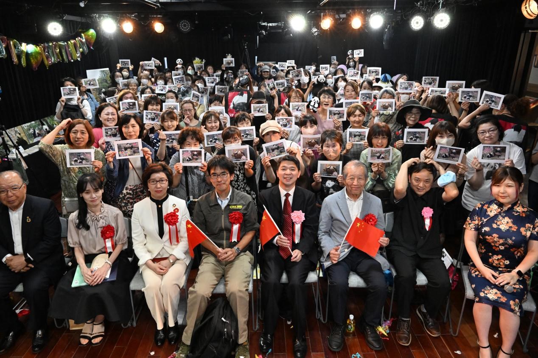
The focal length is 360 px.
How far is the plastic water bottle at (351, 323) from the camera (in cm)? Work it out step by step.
Endpoints: (351, 314), (350, 333)
Real span: about 17.5 cm
Span in the image = sqrt((351 - 350)^2 + (333 - 314)^2) = 19 px
Depth = focal length * real span / span in the image = 360 * 17.5 / 19 = 331.6 cm
